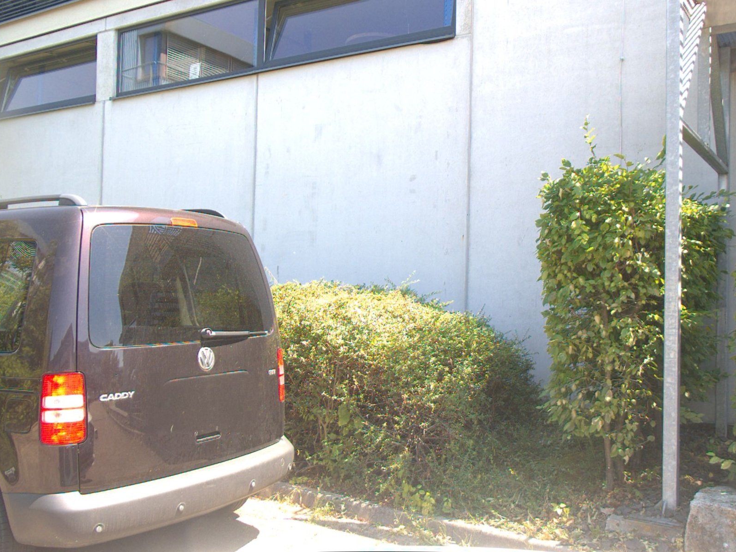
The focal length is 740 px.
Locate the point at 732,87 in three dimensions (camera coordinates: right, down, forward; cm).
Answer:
(295, -145, 597)

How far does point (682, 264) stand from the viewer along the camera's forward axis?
4.26m

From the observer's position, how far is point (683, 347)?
4.44 metres

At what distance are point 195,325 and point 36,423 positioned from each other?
1.29m

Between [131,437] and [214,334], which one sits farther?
[214,334]

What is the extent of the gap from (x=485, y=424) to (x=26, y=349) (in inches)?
119

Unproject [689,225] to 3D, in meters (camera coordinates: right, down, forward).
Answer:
(2.18, -0.33, 5.01)

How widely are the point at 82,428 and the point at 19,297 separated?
0.63m

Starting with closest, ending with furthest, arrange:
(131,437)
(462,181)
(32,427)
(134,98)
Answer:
(32,427), (131,437), (462,181), (134,98)

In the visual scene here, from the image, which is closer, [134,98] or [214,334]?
[214,334]

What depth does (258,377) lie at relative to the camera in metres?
4.03

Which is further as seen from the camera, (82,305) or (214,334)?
(214,334)

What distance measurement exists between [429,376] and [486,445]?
595 millimetres

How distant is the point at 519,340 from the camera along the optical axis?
7027 millimetres

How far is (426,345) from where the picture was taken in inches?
198

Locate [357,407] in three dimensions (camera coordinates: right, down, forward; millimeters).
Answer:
(-84, 1005, 5985)

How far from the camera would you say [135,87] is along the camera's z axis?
10914mm

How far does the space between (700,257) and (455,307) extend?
2.82 metres

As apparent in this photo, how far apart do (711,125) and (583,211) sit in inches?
55.8

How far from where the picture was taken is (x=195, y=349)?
376 cm

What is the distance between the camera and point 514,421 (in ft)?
19.4

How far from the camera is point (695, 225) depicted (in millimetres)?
5017

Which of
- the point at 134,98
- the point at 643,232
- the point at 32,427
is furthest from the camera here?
the point at 134,98
